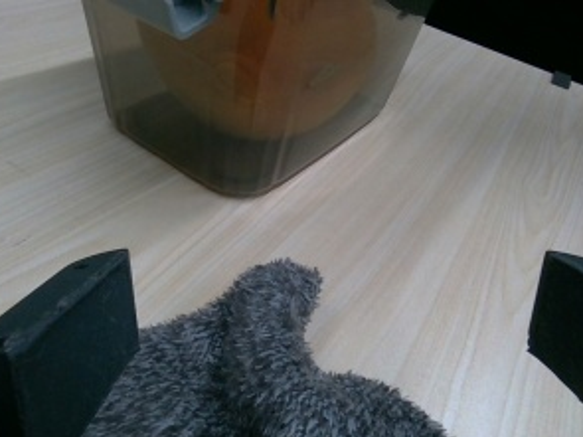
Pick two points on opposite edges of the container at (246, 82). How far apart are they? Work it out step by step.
Physical span ≈ 19.7 cm
Edges: (105, 97), (386, 97)
Span in the image = 386 - 105 = 281 px
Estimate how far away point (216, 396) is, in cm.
14.6
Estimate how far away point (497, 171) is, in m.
0.328
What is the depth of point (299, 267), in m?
0.185
